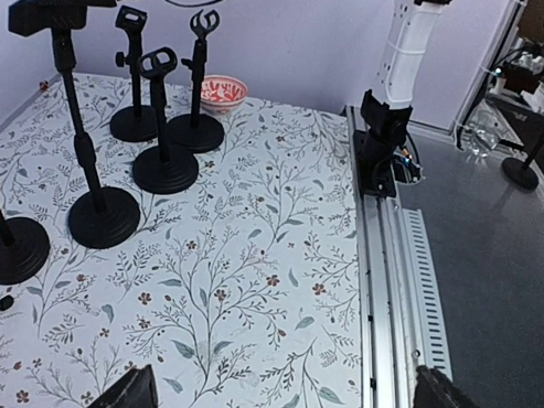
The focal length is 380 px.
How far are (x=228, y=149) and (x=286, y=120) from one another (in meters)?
0.17

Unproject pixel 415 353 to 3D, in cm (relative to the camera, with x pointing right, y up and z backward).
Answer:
(18.3, -19.3, -43.4)

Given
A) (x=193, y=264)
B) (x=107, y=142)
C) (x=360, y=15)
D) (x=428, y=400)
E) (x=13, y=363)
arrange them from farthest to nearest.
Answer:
(x=360, y=15)
(x=107, y=142)
(x=193, y=264)
(x=13, y=363)
(x=428, y=400)

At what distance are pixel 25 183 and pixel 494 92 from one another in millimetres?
1421

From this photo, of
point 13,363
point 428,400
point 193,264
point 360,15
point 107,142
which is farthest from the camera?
point 360,15

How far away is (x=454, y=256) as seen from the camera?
574 mm

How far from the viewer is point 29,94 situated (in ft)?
2.42

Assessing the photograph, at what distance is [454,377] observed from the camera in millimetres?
418

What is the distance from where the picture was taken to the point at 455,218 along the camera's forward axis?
2.116 feet

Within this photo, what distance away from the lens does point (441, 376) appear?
8.2cm

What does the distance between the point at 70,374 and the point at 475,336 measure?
531mm

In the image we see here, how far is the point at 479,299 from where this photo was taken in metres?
0.52

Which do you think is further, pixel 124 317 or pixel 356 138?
pixel 356 138

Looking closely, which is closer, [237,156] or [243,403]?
[243,403]

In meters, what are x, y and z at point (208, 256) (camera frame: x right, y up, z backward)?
(-0.087, -0.071, -0.504)

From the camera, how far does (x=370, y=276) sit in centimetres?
52.2

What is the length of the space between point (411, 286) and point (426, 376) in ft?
1.53

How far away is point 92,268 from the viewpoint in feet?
1.50

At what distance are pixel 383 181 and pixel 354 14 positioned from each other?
36.5 cm

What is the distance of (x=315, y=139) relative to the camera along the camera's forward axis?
74.6 cm

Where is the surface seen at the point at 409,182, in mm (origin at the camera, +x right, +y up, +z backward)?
(268, 42, -698)

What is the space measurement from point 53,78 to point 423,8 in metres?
0.85

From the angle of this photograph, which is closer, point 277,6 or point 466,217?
point 466,217
